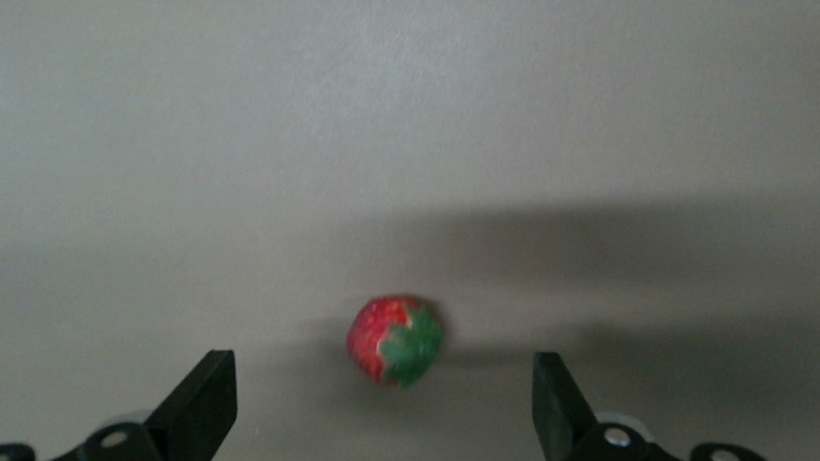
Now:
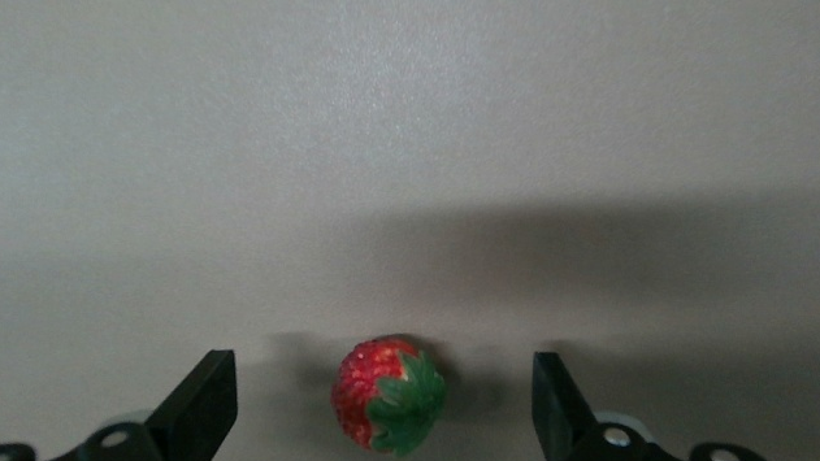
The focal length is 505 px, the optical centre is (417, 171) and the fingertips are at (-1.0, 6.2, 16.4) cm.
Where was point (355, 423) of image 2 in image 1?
[368, 359]
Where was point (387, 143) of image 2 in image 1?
[398, 136]
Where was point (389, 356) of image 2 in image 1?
[397, 309]
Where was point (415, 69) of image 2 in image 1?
[422, 76]
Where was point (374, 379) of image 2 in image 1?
[385, 327]
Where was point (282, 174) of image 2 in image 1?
[309, 161]
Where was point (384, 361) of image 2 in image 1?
[393, 312]
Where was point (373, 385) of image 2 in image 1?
[383, 332]
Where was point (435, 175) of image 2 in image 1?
[437, 164]
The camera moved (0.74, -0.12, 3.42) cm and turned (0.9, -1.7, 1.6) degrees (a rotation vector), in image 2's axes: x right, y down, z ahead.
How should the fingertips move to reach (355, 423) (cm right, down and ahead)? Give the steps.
In image 1: (368, 359)
Lens distortion: small
With the camera's turn undone = (368, 359) rotated by (-0.9, 1.7, -1.6) degrees = (388, 369)
Parallax in y = 369 - 423 = -54 px
Pixels from centre = 369 - 171 = 198 px
Depth = (focal length * move down - pixels from centre * move ahead) / parallax = (505 * (-0.12) - 198 * 3.42) / (-54) = (-60.6 - 677.16) / (-54) = -737.76 / (-54) = 13.7 cm
Right of the camera = (x - centre x) * depth / focal length = (355 - 417) * 13.7 / 505 = -1.7 cm
Down from the camera = (y - centre y) * depth / focal length = (423 - 171) * 13.7 / 505 = 6.8 cm
From the fingertips = (right, down, depth) - fingertips = (-1.7, 6.8, 13.7) - (-1.0, 6.2, 16.4) = (-0.7, 0.6, -2.7) cm
Would the fingertips close on that exact spot? maybe
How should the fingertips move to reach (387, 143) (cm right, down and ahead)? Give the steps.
In image 1: (398, 136)
Lens distortion: small
With the camera's turn undone = (398, 136) rotated by (-0.9, 1.7, -1.6) degrees = (412, 144)
Parallax in x = 412 - 387 = 25 px
Pixels from centre = 412 - 417 = -5 px
Depth = (focal length * move right - pixels from centre * move ahead) / parallax = (505 * 0.74 - (-5) * 3.42) / 25 = (373.7 - (-17.1)) / 25 = 390.8 / 25 = 15.6 cm
Right of the camera = (x - centre x) * depth / focal length = (387 - 417) * 15.6 / 505 = -0.9 cm
Down from the camera = (y - centre y) * depth / focal length = (143 - 171) * 15.6 / 505 = -0.9 cm
From the fingertips = (right, down, depth) - fingertips = (-0.9, -0.9, 15.6) - (-1.0, 6.2, 16.4) = (0.1, -7.1, -0.8) cm
Would the fingertips close on that exact spot? no
